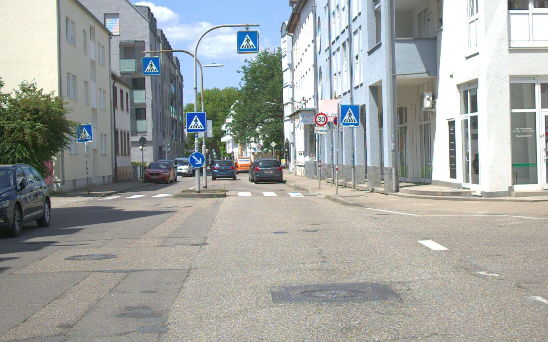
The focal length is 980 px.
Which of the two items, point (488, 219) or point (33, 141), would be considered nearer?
point (488, 219)

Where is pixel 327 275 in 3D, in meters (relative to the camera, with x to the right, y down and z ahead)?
(0.68, 1.31, 11.92)

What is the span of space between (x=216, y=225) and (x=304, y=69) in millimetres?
53884

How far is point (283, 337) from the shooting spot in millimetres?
7939

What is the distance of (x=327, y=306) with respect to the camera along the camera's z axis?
9461mm

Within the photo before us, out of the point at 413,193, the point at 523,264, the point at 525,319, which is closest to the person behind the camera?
the point at 525,319

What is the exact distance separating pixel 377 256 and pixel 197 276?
292cm

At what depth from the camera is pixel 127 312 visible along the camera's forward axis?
955 cm

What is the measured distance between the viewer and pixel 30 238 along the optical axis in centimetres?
1878

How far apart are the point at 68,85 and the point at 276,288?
3658 cm

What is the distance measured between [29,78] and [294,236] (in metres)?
31.0

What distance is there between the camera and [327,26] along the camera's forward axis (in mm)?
55838

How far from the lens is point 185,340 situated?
317 inches

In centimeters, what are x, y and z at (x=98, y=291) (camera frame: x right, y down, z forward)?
(-195, 139, 1099)

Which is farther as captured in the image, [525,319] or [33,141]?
[33,141]

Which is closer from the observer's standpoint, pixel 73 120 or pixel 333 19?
pixel 73 120

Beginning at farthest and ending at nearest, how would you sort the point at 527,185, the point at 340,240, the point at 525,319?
1. the point at 527,185
2. the point at 340,240
3. the point at 525,319

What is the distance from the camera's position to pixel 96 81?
2144 inches

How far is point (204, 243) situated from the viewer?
1663 centimetres

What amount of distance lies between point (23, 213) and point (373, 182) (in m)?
22.4

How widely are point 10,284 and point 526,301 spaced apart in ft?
20.0

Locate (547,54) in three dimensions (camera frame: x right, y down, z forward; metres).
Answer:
(7.55, -3.07, 26.83)

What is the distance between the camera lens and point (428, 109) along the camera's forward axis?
3351 cm
